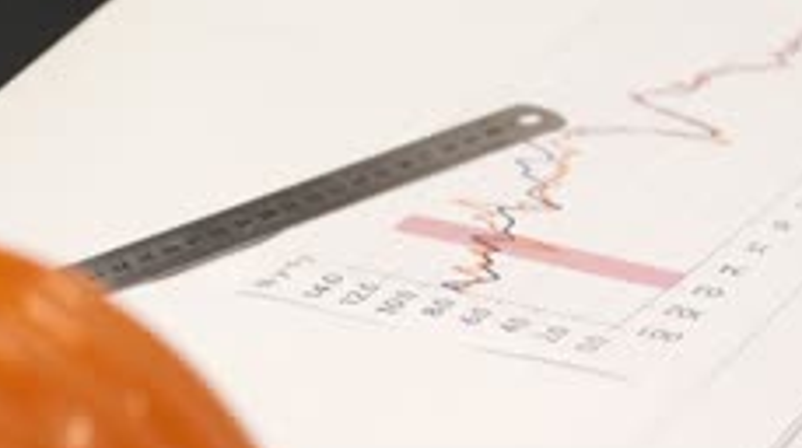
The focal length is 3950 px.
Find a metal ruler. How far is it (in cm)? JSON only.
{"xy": [313, 197], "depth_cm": 146.5}
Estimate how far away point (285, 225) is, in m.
1.442
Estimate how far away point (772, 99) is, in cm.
154.2
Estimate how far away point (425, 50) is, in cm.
158.6
